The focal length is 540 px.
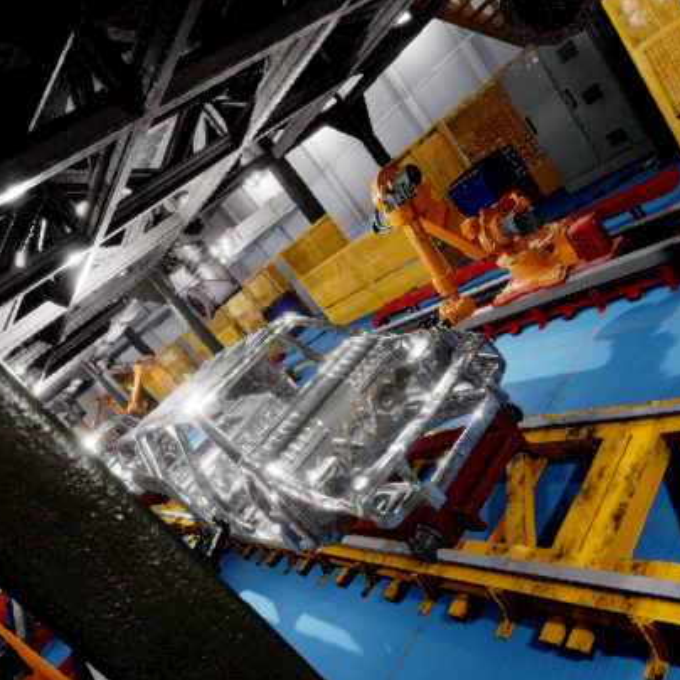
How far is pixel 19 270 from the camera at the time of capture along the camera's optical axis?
4493mm

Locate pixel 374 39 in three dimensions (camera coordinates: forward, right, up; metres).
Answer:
(6.65, 0.39, 3.47)

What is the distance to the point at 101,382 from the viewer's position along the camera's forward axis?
1575cm

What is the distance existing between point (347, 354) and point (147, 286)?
19.0ft

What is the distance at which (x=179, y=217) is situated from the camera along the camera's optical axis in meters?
7.60

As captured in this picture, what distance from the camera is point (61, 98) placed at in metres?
3.72

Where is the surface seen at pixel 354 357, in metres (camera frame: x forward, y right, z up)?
(4.44, 0.11, -0.16)

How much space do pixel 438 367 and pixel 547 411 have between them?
1043 millimetres

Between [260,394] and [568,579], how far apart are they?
4.89 meters

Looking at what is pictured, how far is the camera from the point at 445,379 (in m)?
3.66

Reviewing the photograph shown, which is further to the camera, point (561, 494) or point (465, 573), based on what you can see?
point (561, 494)

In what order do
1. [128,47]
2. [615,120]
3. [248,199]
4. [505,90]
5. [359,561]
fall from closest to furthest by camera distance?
1. [359,561]
2. [128,47]
3. [615,120]
4. [505,90]
5. [248,199]

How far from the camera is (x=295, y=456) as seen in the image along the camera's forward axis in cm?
382

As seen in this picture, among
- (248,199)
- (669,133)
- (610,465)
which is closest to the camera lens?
(610,465)

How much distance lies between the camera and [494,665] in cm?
271

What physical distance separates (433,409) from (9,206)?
390cm

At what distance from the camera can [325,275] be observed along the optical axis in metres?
12.3

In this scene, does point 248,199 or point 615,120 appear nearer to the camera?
point 615,120

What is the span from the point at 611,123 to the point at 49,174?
7975mm

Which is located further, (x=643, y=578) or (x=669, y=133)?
(x=669, y=133)

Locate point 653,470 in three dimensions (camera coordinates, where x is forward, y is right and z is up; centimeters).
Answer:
(295, 171, -72)

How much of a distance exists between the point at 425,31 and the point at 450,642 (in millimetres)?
28846

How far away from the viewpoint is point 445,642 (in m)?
3.04
